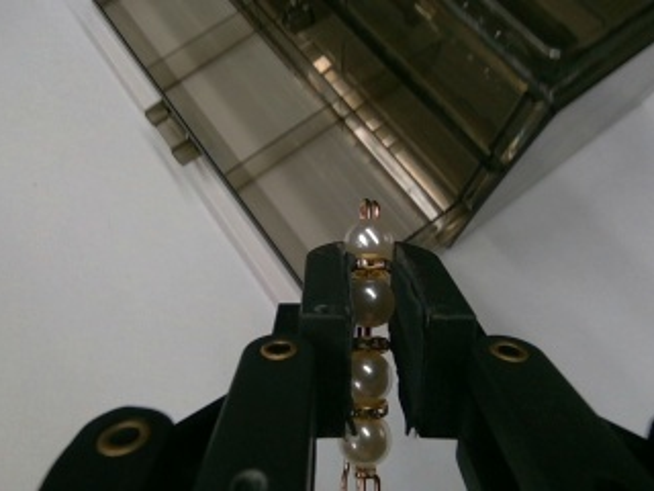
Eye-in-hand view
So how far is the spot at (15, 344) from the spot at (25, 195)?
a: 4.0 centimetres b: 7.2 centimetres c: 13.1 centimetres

b

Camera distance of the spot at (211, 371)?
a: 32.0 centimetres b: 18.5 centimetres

b

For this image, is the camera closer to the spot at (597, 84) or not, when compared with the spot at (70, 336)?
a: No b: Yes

b

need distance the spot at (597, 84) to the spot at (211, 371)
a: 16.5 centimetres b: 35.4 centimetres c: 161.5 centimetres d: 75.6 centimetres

a

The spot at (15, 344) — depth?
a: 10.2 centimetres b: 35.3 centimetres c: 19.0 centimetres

c

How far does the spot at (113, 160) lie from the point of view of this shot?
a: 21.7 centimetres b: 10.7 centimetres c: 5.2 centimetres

a

